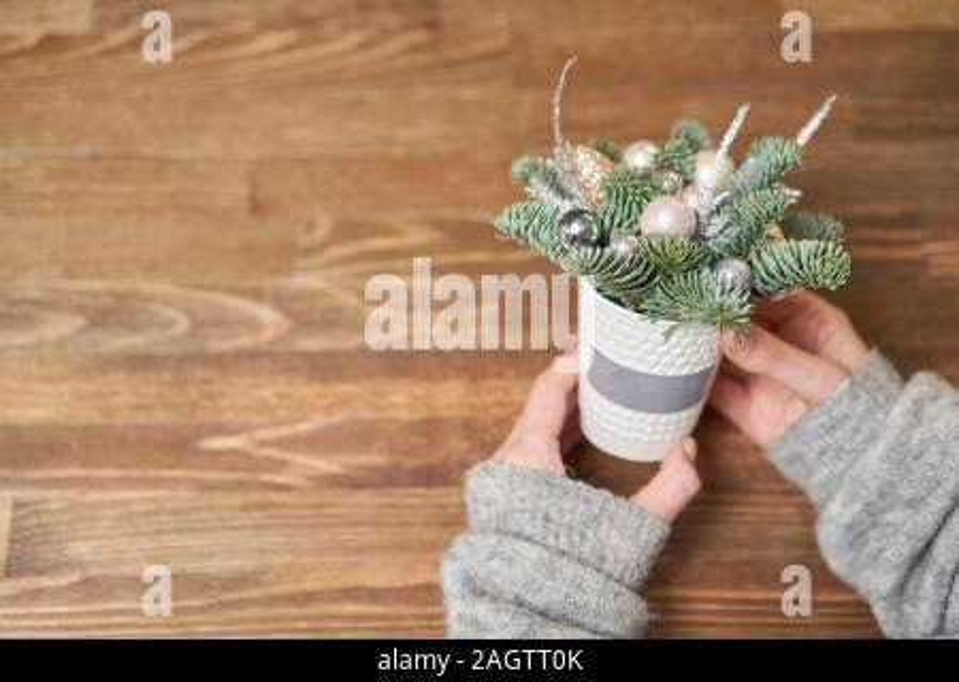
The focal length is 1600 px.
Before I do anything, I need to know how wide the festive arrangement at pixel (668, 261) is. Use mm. Around 186 mm.
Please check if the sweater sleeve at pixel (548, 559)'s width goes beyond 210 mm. No.
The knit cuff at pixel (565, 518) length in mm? Around 116 mm.
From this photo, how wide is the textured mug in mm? Around 81 mm.
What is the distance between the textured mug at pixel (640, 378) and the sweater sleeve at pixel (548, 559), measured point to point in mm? Around 113 mm.
